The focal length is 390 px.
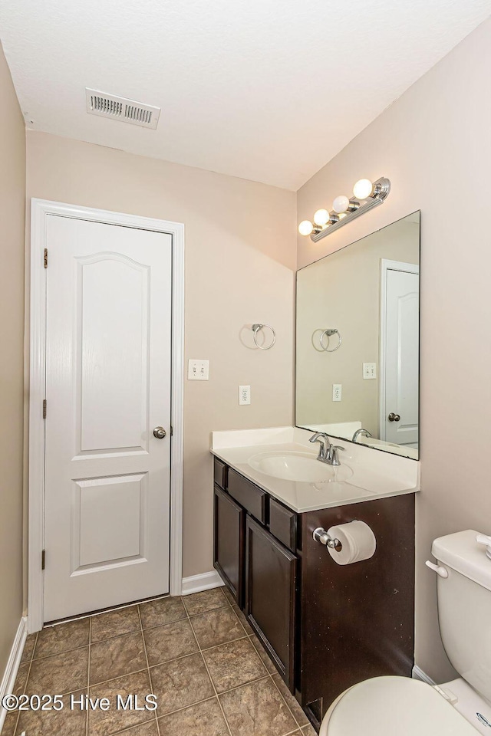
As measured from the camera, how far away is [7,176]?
59.5 inches

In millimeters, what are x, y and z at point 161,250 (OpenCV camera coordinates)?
(-458, -642, 2113)

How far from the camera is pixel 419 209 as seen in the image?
1.55 meters

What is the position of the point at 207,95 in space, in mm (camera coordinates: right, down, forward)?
(-160, -1150, 1634)

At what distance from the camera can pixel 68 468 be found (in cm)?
194

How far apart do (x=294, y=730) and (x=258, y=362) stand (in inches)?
64.0

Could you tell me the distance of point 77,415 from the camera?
195 centimetres

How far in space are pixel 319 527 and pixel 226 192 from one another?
1863 mm

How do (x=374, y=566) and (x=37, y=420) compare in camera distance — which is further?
(x=37, y=420)

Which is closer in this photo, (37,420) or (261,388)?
(37,420)

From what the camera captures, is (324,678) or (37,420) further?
(37,420)

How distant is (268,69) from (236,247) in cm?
91

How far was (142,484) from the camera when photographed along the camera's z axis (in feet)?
6.83

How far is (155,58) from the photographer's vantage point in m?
1.45

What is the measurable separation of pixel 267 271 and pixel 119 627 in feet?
6.70

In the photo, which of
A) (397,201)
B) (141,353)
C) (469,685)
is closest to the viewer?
(469,685)

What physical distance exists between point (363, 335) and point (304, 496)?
33.7 inches

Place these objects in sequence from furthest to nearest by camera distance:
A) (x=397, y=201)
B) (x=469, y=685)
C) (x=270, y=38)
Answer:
1. (x=397, y=201)
2. (x=270, y=38)
3. (x=469, y=685)

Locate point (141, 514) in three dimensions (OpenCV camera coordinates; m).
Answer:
(-0.56, 0.79, 2.09)

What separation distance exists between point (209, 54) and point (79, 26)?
1.45 ft

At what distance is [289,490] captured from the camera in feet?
4.92

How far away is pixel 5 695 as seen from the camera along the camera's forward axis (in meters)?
1.44

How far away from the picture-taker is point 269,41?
137 cm
